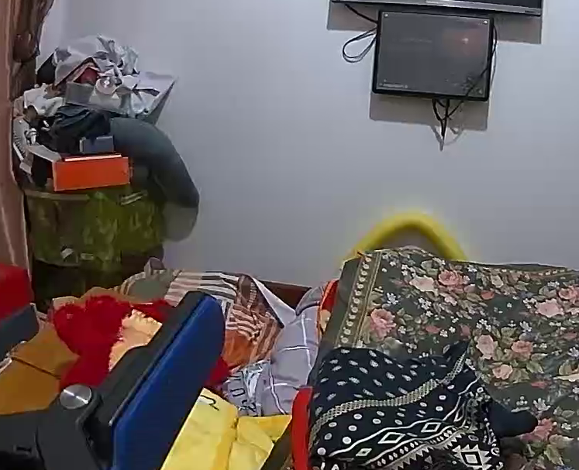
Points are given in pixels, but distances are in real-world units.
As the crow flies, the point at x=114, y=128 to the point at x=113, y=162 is 0.15 meters.
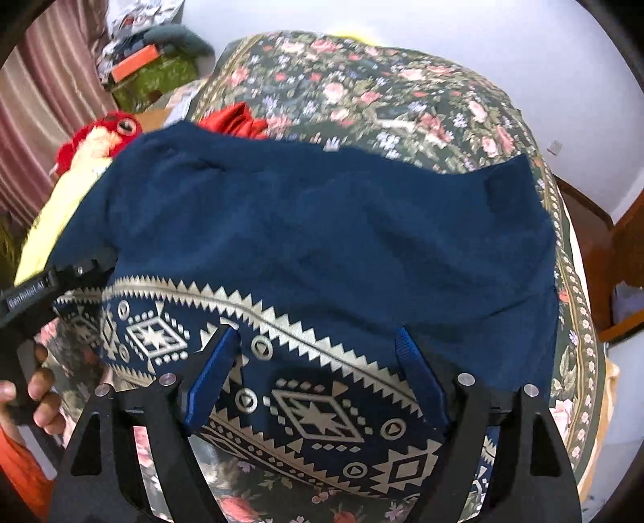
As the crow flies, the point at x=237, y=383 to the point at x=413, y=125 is 0.29 meters.
